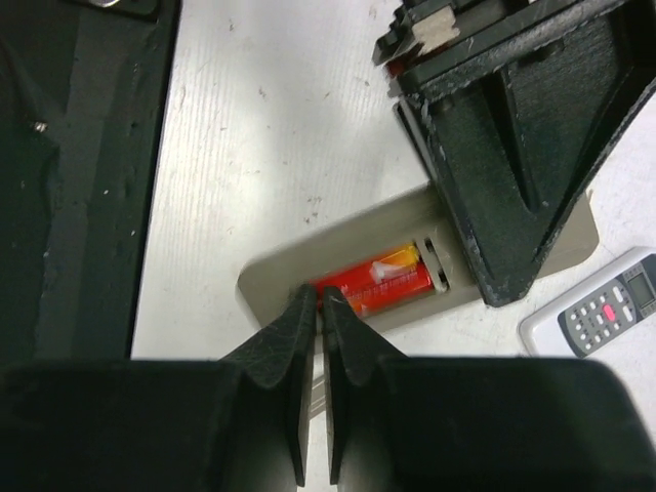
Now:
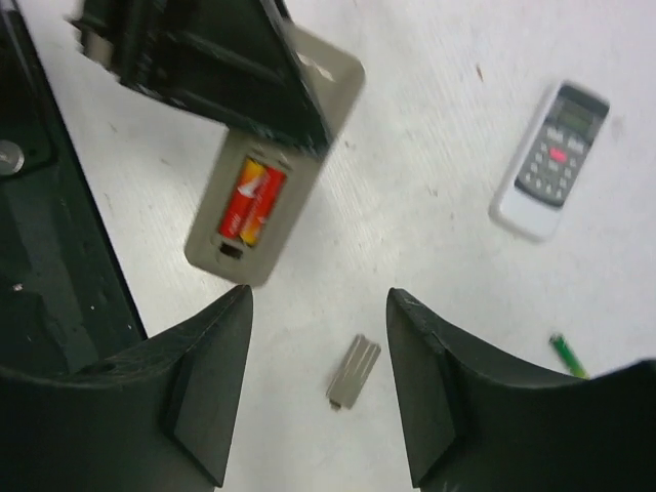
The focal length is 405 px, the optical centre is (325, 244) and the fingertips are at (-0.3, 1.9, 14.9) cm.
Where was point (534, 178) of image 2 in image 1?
[577, 320]
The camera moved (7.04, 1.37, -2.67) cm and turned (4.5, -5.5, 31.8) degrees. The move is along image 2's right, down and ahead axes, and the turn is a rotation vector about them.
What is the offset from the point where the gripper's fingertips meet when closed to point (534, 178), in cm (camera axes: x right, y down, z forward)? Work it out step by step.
Same point in image 1: (577, 320)
Lens distortion: small
Without the rotation = (577, 320) rotated by (-4.5, 5.5, -31.8) degrees = (645, 191)
Disparity in x = 645 - 534 = 111 px
Pixels from centre = 645 - 325 = 320 px
Depth = (focal length * move right - pixels from centre * move ahead) / disparity = (405 * 7.04 - 320 * (-2.67)) / 111 = (2851.2 - (-854.4)) / 111 = 3705.6 / 111 = 33.4 cm
Right of the camera = (x - centre x) * depth / focal length = (534 - 325) * 33.4 / 405 = 17.2 cm
Down from the camera = (y - centre y) * depth / focal length = (178 - 244) * 33.4 / 405 = -5.4 cm
Offset = (right, down, depth) - fingertips = (17.2, -5.4, 33.4) - (-0.3, 1.9, 14.9) = (17.5, -7.3, 18.5) cm
Between the fingers? no
